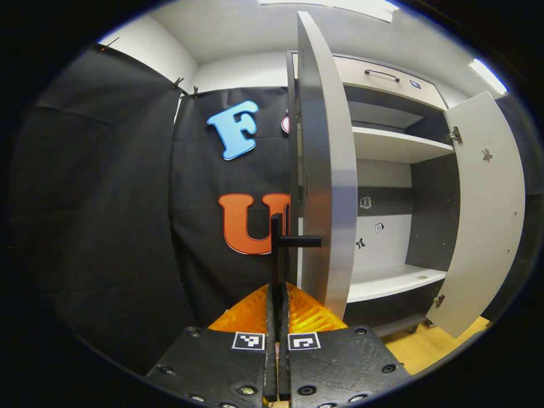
Prompt: What's the distance to pixel (245, 187) from the camera position (cm)? Leave out the unit.
Response: 72.7

Prompt: What's the depth of pixel (188, 107) in this frame (cm)? Leave out the unit.
Response: 73.6

Prompt: What's the length of the vector from pixel (346, 145) to pixel (188, 107) (cm)? Leave out the unit.
Response: 94.7

